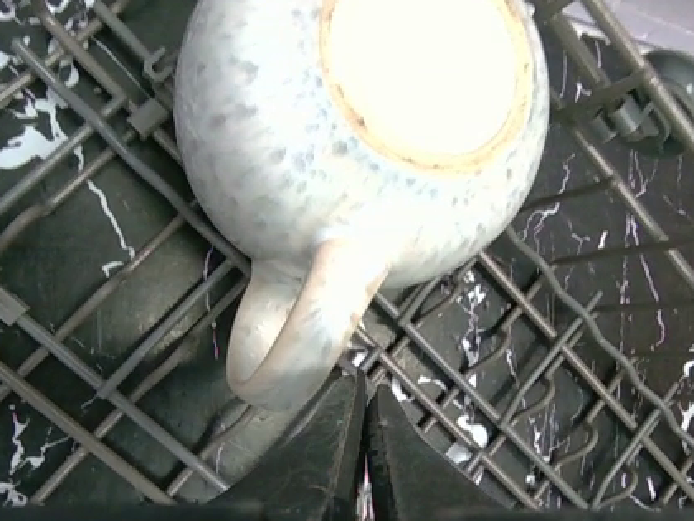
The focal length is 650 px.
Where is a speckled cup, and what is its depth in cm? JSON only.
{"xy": [361, 76], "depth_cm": 13.1}
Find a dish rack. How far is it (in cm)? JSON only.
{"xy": [589, 389], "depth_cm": 27.6}
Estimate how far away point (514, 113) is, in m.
0.146
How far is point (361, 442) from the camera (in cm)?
12.1
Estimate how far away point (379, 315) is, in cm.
23.9
